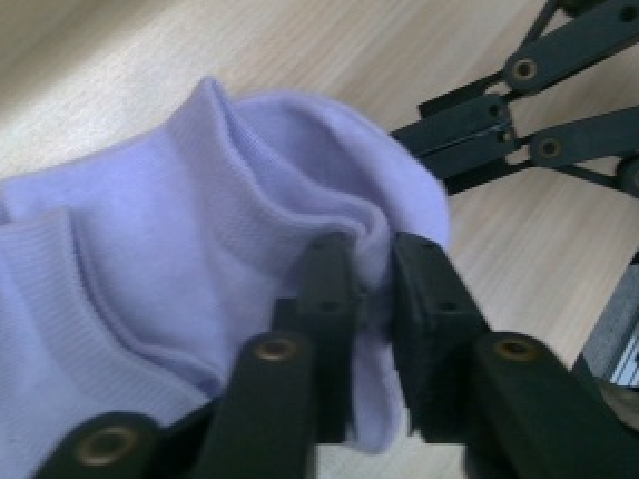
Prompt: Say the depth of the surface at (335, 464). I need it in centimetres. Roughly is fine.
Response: ~15 centimeters

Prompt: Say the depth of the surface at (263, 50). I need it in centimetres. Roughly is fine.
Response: ~14 centimeters

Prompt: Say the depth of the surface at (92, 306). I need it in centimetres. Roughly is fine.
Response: ~10 centimeters

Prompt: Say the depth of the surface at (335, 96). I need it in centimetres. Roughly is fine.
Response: ~15 centimeters

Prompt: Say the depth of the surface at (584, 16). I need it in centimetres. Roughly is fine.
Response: ~11 centimeters

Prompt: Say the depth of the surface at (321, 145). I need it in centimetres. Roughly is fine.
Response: ~11 centimeters

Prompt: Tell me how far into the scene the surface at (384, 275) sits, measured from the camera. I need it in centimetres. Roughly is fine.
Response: ~10 centimeters

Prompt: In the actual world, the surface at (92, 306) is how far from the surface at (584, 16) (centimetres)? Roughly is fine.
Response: ~12 centimeters

